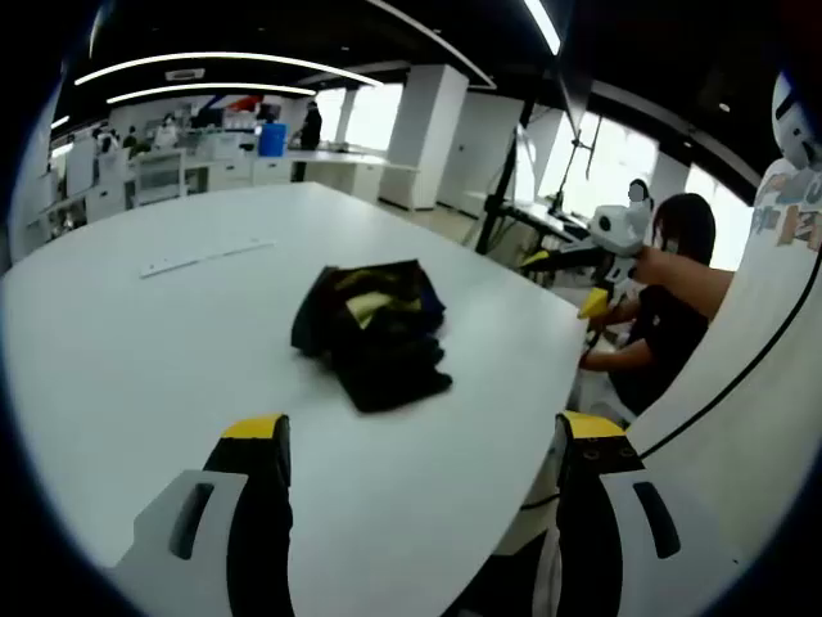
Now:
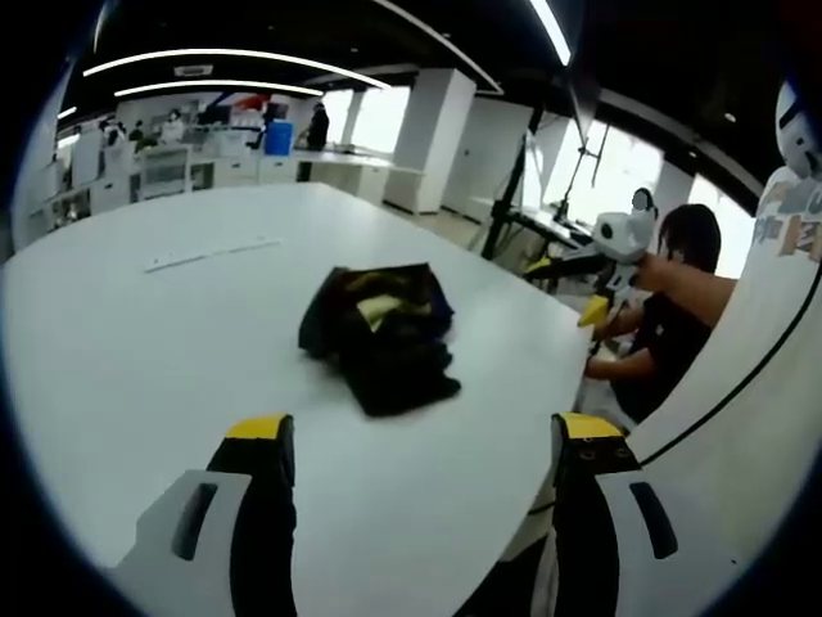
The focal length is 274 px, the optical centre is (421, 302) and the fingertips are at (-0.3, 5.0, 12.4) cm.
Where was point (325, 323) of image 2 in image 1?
[315, 322]
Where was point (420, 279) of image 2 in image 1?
[410, 276]
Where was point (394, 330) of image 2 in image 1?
[385, 327]
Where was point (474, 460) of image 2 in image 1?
[467, 455]
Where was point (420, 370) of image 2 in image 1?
[411, 366]
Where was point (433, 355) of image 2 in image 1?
[425, 350]
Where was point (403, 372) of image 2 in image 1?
[394, 368]
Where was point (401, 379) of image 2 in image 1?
[392, 375]
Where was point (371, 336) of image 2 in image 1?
[361, 333]
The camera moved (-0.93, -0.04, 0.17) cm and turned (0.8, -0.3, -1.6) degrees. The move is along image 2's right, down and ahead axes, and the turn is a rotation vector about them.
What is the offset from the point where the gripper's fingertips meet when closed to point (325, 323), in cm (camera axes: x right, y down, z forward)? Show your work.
In image 1: (315, 322)
Lens distortion: small
Without the rotation = (315, 322) rotated by (-0.8, 0.3, 1.6) degrees = (316, 323)
Disparity in x = 316 - 325 = -9 px, too small to triangulate
Depth by eye: about 24.6 cm
Right of the camera: about -9.0 cm
Down from the camera: about 2.0 cm
From the fingertips = (right, down, depth) - fingertips = (-9.0, 2.0, 24.6) - (-0.3, 5.0, 12.4) = (-8.7, -3.0, 12.2) cm
Between the fingers? no
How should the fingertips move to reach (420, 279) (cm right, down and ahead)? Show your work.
In image 1: (410, 276)
Lens distortion: small
Without the rotation = (410, 276) rotated by (-0.8, 0.3, 1.6) degrees = (412, 280)
Disparity in x = 412 - 420 = -8 px, too small to triangulate
Depth by eye: about 32.4 cm
Right of the camera = (x - centre x) * depth / focal length = (420 - 421) * 32.4 / 274 = -0.1 cm
Down from the camera = (y - centre y) * depth / focal length = (279 - 302) * 32.4 / 274 = -2.7 cm
From the fingertips = (right, down, depth) - fingertips = (-0.1, -2.7, 32.4) - (-0.3, 5.0, 12.4) = (0.2, -7.7, 20.0) cm
Between the fingers? no
